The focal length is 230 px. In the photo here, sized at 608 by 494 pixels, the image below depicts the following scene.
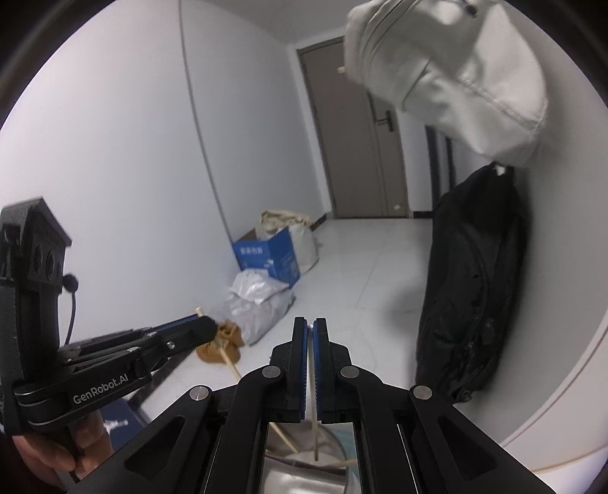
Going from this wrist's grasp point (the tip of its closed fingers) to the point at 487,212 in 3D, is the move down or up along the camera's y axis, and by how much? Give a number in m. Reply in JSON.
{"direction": "up", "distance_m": 0.105}

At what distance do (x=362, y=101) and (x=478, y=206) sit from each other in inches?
86.18

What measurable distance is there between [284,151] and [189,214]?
43.82 inches

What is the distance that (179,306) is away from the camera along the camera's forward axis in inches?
42.83

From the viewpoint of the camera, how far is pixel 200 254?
3.942 feet

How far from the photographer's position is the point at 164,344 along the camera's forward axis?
0.383 feet

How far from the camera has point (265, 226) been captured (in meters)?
1.578

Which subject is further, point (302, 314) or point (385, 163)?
point (385, 163)

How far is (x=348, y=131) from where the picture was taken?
2076 mm

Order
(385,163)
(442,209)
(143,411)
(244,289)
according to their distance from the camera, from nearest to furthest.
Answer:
(442,209) → (143,411) → (244,289) → (385,163)

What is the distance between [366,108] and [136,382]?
244.5 cm

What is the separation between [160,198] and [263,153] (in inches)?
36.84

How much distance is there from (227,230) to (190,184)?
0.381 m

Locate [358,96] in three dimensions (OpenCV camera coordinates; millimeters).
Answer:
(457, -1627, 1823)

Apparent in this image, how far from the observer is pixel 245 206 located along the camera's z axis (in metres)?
1.512

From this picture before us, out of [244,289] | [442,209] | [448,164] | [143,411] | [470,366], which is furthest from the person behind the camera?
[244,289]

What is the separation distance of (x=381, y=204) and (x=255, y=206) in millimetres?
1373

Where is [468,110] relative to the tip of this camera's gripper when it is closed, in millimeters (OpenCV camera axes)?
(150, -183, 22)

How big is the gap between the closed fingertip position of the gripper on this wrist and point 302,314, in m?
1.168

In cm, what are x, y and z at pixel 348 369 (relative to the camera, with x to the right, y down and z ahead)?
(1.4, 3.9, 8.0)

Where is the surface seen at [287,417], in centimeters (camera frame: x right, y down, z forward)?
(-0.8, 5.1, 6.6)

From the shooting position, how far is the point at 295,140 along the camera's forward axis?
6.592 ft

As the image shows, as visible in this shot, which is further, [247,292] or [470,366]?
[247,292]

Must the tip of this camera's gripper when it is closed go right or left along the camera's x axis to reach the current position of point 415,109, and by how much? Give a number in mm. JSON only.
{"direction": "right", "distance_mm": 107}

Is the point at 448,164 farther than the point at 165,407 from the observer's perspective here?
Yes

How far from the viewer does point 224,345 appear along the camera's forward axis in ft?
3.289

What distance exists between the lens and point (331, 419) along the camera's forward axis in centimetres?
6.7
